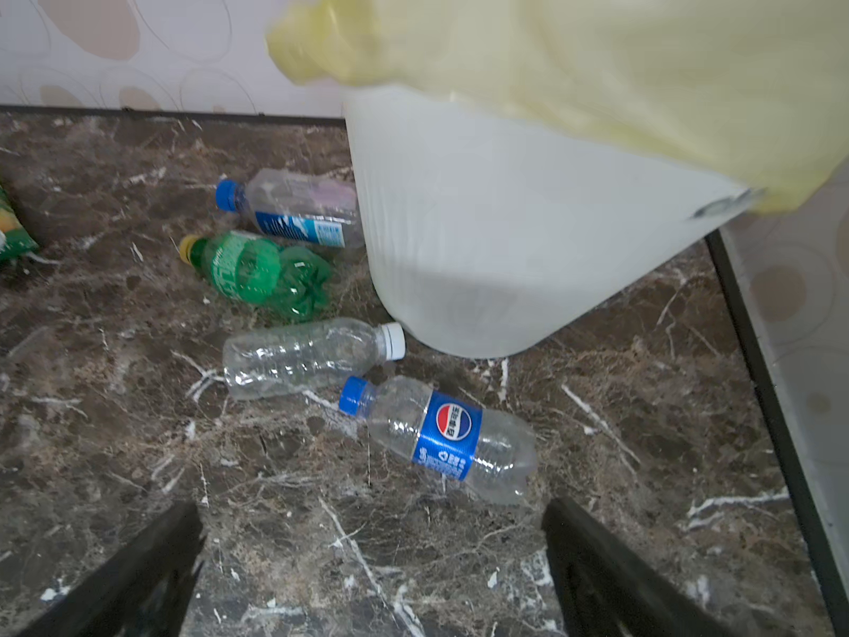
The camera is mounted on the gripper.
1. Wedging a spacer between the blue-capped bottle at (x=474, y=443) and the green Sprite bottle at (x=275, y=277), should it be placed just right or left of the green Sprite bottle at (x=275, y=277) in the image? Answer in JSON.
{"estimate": "right"}
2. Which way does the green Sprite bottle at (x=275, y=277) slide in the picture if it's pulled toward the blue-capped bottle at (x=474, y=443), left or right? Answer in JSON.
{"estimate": "right"}
